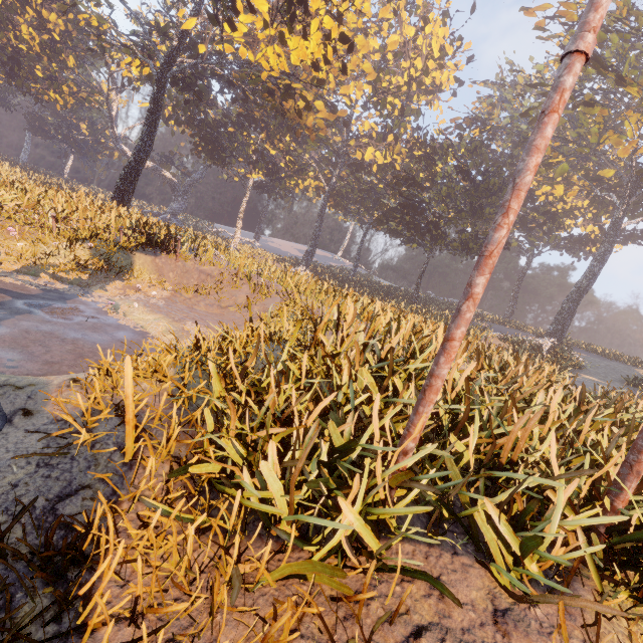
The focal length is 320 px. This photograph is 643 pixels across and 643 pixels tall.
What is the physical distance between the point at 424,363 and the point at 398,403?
1407mm

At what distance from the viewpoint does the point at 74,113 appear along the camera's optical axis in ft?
180

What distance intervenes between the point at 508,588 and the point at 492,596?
154 millimetres

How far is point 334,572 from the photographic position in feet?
6.66

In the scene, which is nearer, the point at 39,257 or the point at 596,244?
the point at 39,257

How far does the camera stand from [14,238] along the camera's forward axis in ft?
35.0

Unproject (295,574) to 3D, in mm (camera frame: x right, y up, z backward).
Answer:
(-186, -1831, -2330)

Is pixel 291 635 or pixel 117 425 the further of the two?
pixel 117 425

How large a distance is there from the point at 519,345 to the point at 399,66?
37.4 m

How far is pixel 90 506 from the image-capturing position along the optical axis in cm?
281

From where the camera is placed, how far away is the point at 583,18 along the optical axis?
258cm

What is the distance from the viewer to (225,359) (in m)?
5.05

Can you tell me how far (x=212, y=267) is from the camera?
13.9 metres

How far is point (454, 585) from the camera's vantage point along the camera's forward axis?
2.67 meters

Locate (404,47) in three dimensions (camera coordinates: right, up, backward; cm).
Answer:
(1040, 3436, -4034)

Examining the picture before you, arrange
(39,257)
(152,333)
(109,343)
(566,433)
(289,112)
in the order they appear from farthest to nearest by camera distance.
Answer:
1. (289,112)
2. (39,257)
3. (152,333)
4. (109,343)
5. (566,433)

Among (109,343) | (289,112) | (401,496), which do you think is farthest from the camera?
(289,112)

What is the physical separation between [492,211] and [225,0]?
26782 mm

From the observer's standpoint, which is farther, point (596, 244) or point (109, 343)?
point (596, 244)

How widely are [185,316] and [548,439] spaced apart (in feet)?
31.5

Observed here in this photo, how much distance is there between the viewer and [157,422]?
3.73 meters

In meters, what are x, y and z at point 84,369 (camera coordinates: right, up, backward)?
(-4.29, -0.87, -5.83)

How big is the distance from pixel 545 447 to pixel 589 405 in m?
3.77
